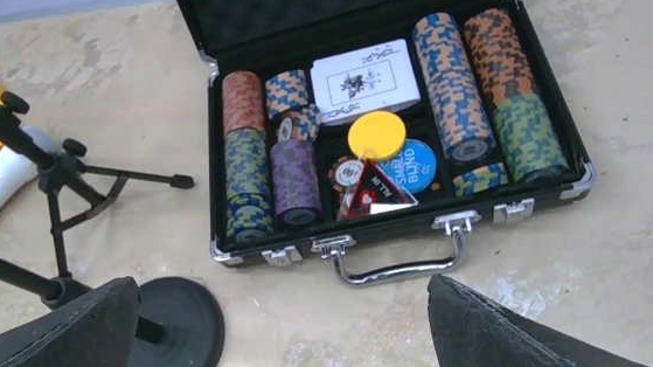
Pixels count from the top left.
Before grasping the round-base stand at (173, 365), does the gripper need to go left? Yes
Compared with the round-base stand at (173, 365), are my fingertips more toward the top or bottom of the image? The fingertips are closer to the top edge than the round-base stand at (173, 365).
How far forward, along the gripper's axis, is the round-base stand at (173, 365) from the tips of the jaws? 0.122 m or so.
